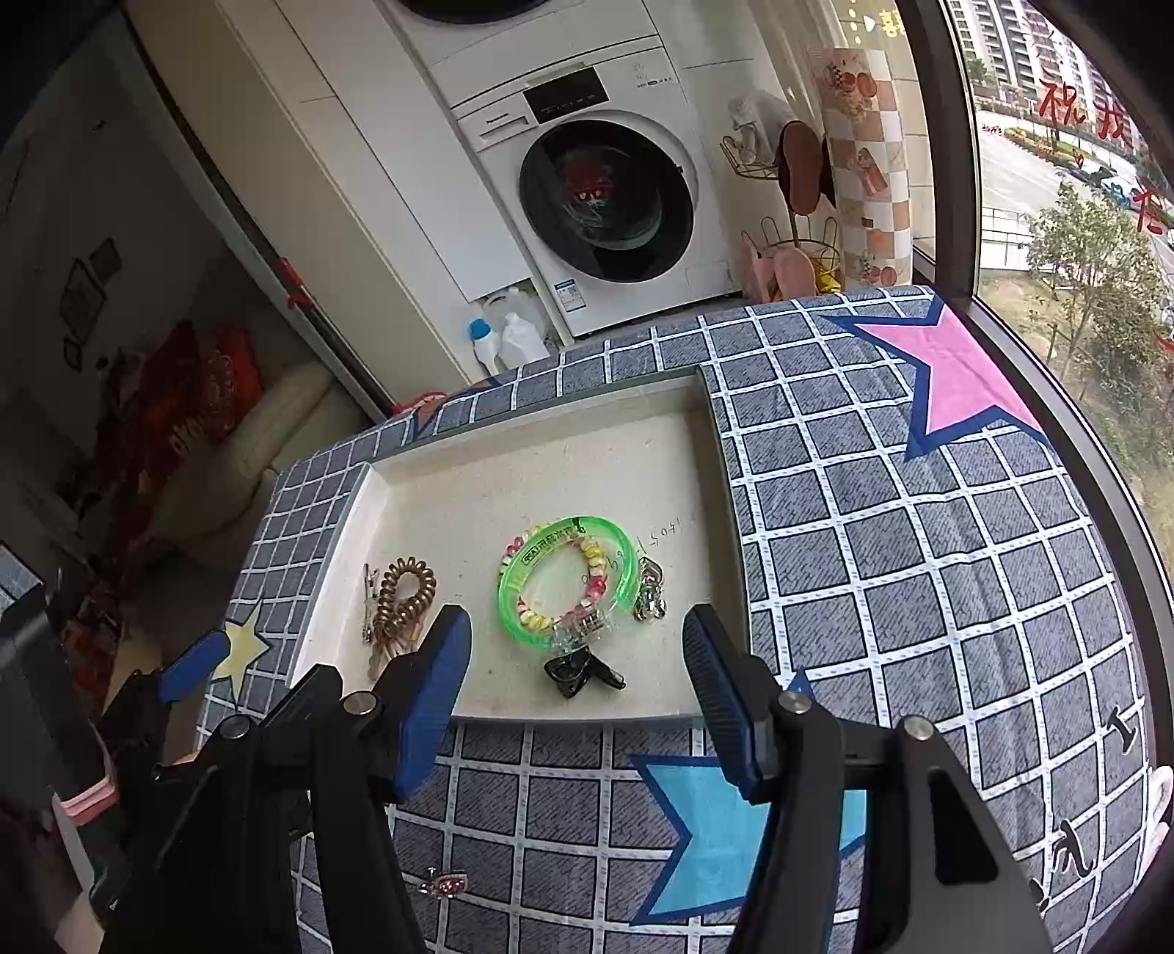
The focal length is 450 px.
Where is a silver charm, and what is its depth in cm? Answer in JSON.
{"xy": [650, 604], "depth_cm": 21.9}
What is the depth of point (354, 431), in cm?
131.3
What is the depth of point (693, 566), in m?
0.23
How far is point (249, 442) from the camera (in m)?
0.93
